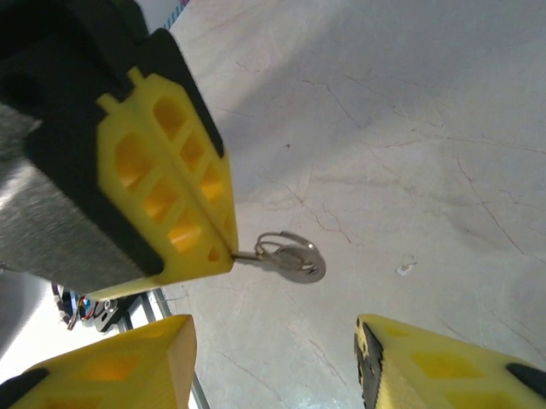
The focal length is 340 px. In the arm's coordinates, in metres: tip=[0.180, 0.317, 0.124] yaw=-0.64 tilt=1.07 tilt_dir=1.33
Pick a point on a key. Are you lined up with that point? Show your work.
Key: pixel (294, 258)
Going straight down, the gripper lands at: (397, 353)
Error right in the picture ≈ 0.006 m, ignoring height (the point only appears left of the landing spot because of the viewpoint)
Error up in the picture ≈ 0.022 m
Picture right, in the arm's axes = (cos(yaw), sin(yaw)) = (cos(-0.64), sin(-0.64)) = (0.802, -0.597)
Picture up, in the arm's axes = (-sin(yaw), cos(yaw)) = (0.597, 0.802)
Move = error right × picture right + error up × picture up = 0.006 × (0.802, -0.597) + 0.022 × (0.597, 0.802) = (0.018, 0.014) m
Target = tip + move = (0.180, 0.317) + (0.018, 0.014) = (0.198, 0.331) m
Length of the move = √(0.018² + 0.014²) = 0.023 m
Lined up (within 0.02 m)? 0.023 ≥ 0.02, so no
